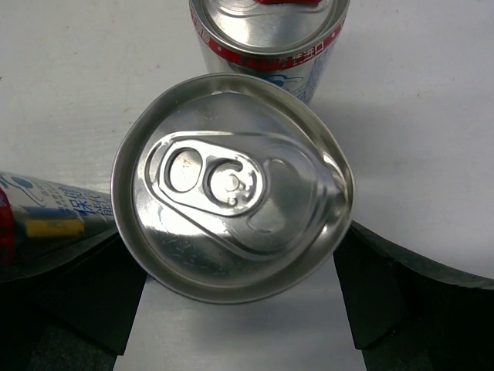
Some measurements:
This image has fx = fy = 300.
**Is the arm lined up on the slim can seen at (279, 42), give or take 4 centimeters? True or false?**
false

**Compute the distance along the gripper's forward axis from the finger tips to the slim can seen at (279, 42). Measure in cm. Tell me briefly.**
About 1.0 centimeters, forward only.

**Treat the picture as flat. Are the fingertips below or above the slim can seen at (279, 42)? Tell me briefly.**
In the picture, the fingertips are below the slim can seen at (279, 42).

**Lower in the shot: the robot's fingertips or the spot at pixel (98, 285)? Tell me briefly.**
The spot at pixel (98, 285) is lower in the shot.

